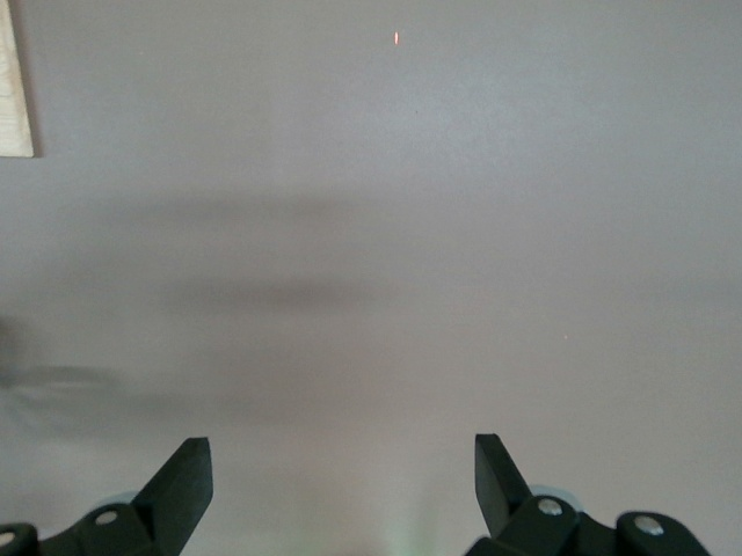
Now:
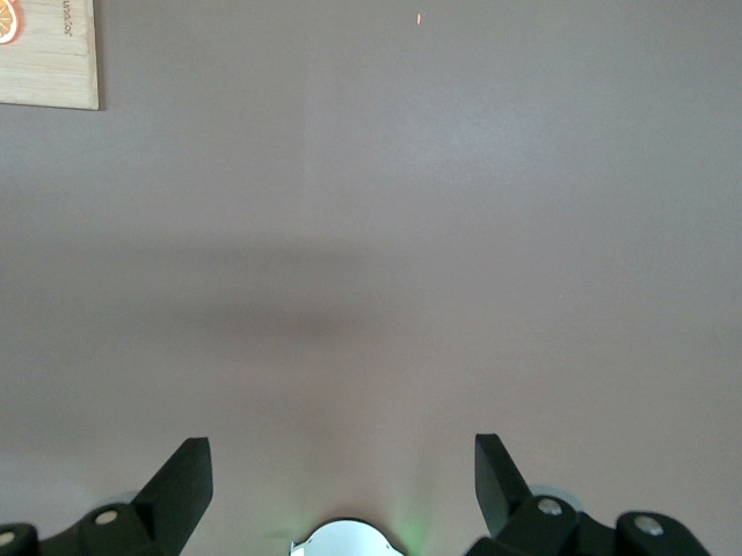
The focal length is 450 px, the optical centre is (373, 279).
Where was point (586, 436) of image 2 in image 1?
[594, 479]
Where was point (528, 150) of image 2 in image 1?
[524, 182]
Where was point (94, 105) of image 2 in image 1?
[28, 153]
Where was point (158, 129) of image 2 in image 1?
[104, 176]
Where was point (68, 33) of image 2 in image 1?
out of view
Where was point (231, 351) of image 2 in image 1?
[208, 412]
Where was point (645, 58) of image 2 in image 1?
[654, 74]
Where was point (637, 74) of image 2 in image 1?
[645, 93]
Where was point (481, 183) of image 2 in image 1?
[474, 221]
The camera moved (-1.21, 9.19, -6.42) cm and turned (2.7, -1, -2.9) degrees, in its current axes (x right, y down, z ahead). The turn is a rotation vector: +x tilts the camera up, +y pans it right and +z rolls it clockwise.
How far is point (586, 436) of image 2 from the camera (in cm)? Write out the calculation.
Same point in image 1: (594, 479)
Lens distortion: small
Corrected for the turn = (594, 479) rotated by (-2.7, 1, 2.9) degrees = (598, 518)
Shift in y = 518 - 436 = 82 px
Pixels from centre = 518 - 279 = 239 px
Depth = (focal length × move down - pixels from centre × move ahead) / shift = (450 × 9.19 - 239 × (-6.42)) / 82 = (4135.5 - (-1534.38)) / 82 = 5669.88 / 82 = 69.1 cm
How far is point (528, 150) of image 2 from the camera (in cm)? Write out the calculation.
Same point in image 1: (524, 182)
Lens distortion: small
Corrected for the turn = (524, 182) rotated by (-2.7, 1, 2.9) degrees = (536, 211)
Shift in y = 211 - 150 = 61 px
Pixels from centre = 211 - 279 = -68 px
Depth = (focal length × move down - pixels from centre × move ahead) / shift = (450 × 9.19 - (-68) × (-6.42)) / 61 = (4135.5 - 436.56) / 61 = 3698.94 / 61 = 60.6 cm
